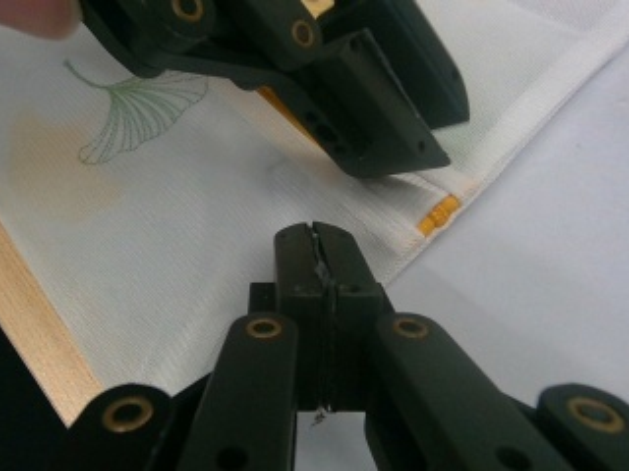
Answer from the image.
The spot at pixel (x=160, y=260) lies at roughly 0.12m from the camera.
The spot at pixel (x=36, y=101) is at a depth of 0.14m.
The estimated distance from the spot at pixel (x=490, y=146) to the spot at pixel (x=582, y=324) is 0.05m.
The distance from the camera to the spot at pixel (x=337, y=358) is 0.07m.
